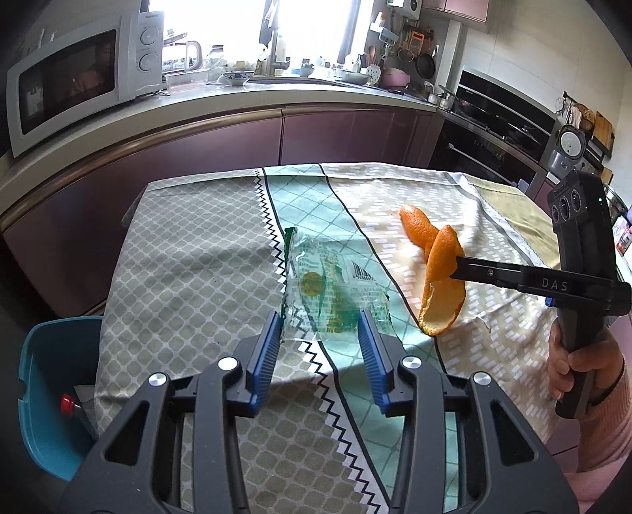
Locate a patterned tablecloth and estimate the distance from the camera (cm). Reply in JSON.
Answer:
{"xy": [189, 276], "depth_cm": 18.1}

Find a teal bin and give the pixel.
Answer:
(43, 375)

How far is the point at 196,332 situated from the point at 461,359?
0.21m

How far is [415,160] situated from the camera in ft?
5.17

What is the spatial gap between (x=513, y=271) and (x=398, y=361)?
127 mm

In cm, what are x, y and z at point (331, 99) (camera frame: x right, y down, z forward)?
(4.0, -48.2, 64.7)

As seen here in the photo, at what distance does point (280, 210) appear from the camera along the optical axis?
0.26 meters

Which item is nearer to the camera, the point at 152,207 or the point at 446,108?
the point at 152,207

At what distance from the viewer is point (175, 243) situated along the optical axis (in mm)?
203

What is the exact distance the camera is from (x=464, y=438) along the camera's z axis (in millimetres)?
48

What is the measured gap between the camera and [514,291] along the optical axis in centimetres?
23.3

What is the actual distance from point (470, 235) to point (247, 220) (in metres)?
0.28

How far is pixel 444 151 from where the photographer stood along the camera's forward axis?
1.50 metres

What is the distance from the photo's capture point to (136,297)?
0.15 m

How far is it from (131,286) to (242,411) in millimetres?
168

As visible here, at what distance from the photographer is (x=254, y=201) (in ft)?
0.88

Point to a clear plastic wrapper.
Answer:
[331, 285]

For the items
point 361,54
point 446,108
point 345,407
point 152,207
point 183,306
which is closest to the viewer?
point 345,407

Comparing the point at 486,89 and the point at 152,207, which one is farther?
the point at 486,89

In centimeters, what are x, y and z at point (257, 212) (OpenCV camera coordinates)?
(-6.7, -4.6, 25.6)
